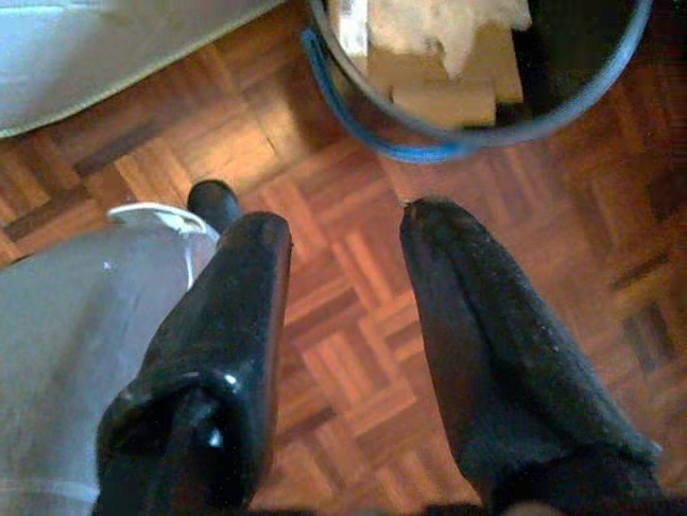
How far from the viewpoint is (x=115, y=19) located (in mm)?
412

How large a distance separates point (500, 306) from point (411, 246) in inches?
1.33

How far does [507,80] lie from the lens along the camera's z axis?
44.7cm

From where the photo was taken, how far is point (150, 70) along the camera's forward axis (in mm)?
556

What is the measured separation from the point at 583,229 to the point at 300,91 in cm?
48.5

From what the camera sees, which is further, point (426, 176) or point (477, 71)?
point (426, 176)

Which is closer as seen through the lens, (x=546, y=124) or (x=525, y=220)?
(x=546, y=124)

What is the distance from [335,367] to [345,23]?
479 mm

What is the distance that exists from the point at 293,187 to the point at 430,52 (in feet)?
0.89

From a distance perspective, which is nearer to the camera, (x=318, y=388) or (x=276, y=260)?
(x=276, y=260)

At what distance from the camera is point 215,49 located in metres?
0.57

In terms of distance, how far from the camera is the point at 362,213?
0.65 m

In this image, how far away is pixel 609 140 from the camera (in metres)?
0.66

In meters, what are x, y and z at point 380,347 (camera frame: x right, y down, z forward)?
(0.057, 0.148, 0.682)

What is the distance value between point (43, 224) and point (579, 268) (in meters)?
0.80

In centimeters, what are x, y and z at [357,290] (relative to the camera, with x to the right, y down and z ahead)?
(2.2, 5.8, 66.6)

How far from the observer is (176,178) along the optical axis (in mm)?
603

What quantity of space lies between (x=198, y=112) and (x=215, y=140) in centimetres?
4.2

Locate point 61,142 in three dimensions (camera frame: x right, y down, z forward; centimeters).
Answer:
(-37.1, -14.5, 56.9)

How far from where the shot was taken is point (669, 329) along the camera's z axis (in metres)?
0.74

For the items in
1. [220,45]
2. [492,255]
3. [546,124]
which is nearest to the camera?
[492,255]

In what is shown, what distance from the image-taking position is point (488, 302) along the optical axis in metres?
0.06

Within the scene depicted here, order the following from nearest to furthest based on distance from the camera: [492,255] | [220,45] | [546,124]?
1. [492,255]
2. [546,124]
3. [220,45]
